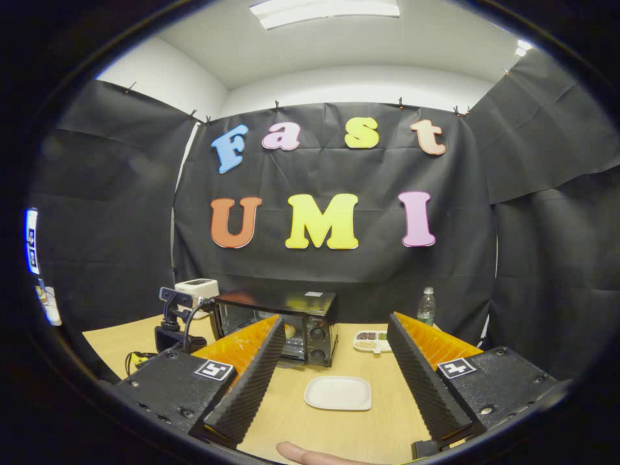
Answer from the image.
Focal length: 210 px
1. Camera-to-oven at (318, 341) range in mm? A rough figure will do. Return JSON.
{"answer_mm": 456}
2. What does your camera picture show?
It shows a fisheye view of my gripper over a wooden table with a toaster oven and a white dish, in front of a black curtain with colourful letters.
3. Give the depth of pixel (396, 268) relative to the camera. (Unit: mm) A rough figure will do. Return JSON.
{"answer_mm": 888}
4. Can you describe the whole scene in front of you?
I see a light wooden table with a black toaster oven, a white dish, a divided tray holding small items and a clear bottle on it. Black cloth hangs behind and around the table, with colourful letters spelling "Fast UMI" on it. My two gripper jaws reach in from the left and right, and part of someone's hand shows at the bottom edge.
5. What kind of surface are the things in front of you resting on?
A light wooden table.
